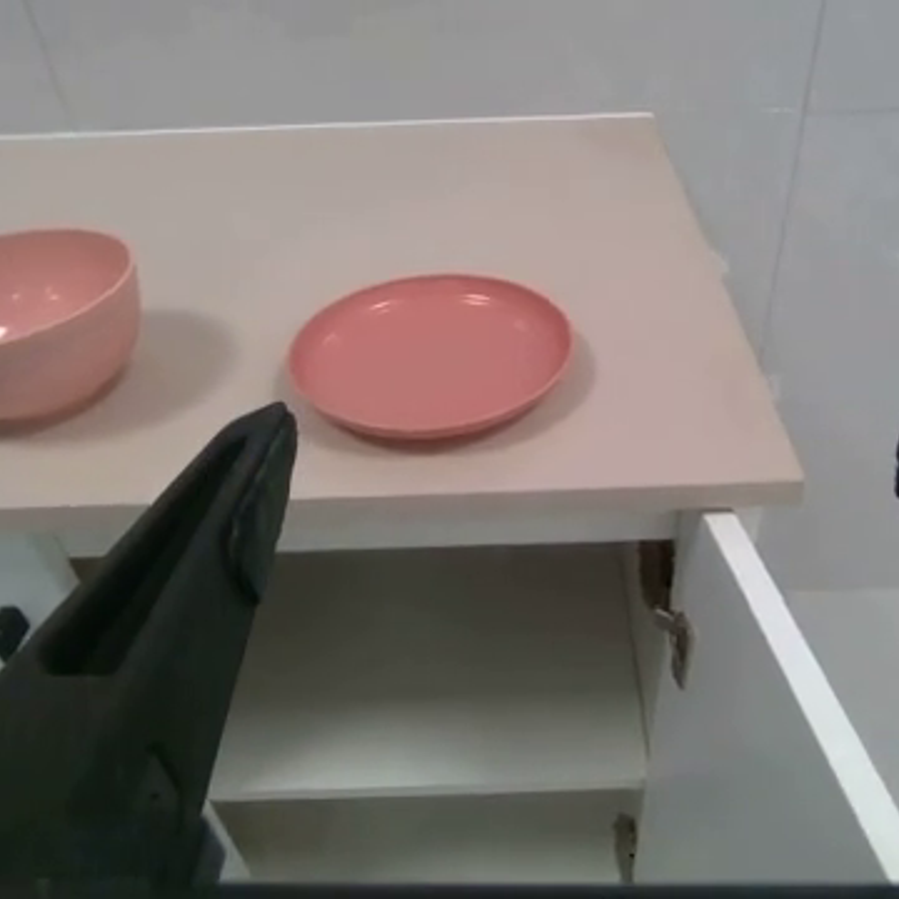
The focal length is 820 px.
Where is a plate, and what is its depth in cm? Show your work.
Pixel: (430, 358)
Endpoints: (290, 357), (570, 357)
Size in the image = 570 - 290 = 280 px
Real size: about 16.6 cm
Distance from the camera = focal length * real size / size in the image = 820 * 16.6 / 280 = 48.6 cm
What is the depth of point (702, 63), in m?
0.831
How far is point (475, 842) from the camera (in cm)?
88.7
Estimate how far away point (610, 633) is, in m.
0.772
